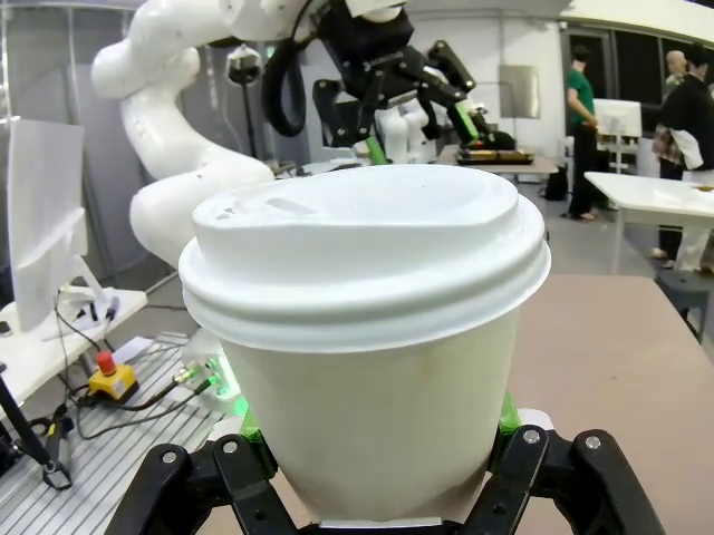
what is distance of the point at (649, 419) to the camera
(Unit: meters) Number only. Answer: 0.35
what is distance of the point at (481, 25) to the camera
(Unit: meters) Number only. Answer: 5.08
what is distance of the point at (241, 78) to the camera
(Unit: meters) Number only. Answer: 1.87
what is distance of the point at (114, 122) to the camera
(Unit: meters) Number only. Answer: 2.83
